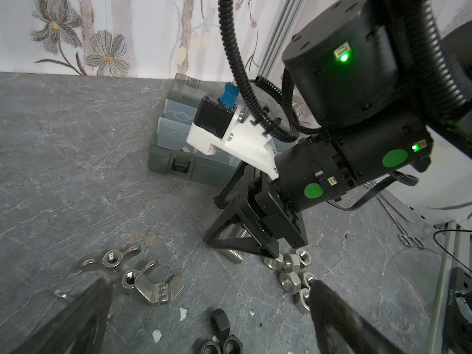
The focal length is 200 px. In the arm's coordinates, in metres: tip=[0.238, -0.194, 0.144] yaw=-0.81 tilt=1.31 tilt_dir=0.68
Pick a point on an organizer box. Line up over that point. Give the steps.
Organizer box: pixel (180, 163)
Where the gripper would land: (163, 343)
Offset right in the picture ~ -0.013 m, ignoring height (the point only appears right of the landing spot because of the viewpoint)
Offset up in the picture ~ 0.193 m
Picture right, in the arm's axes = (cos(yaw), sin(yaw)) = (cos(-0.81), sin(-0.81)) = (0.689, -0.724)
Picture up, in the arm's axes = (-sin(yaw), cos(yaw)) = (0.724, 0.689)
Move = offset right * picture right + offset up * picture up = -0.013 * (0.689, -0.724) + 0.193 * (0.724, 0.689) = (0.131, 0.142) m
New position = tip + move = (0.238, -0.194) + (0.131, 0.142) = (0.369, -0.052) m
Length of the move = sqrt(0.131**2 + 0.142**2) = 0.193 m
Lined up before the move (within 0.02 m)? 0.193 >= 0.02, so no
